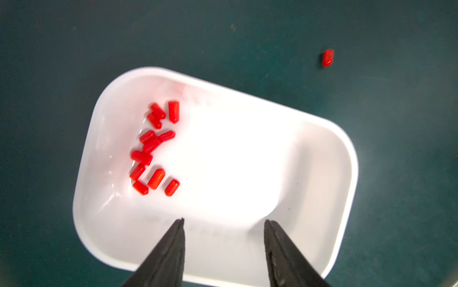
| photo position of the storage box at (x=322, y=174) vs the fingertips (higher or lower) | higher |
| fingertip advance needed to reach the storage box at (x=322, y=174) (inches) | 3.7 |
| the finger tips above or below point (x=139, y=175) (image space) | below |
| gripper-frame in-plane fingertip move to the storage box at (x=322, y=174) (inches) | 4.5 right, 1.3 down |
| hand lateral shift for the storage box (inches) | 4.5 right |
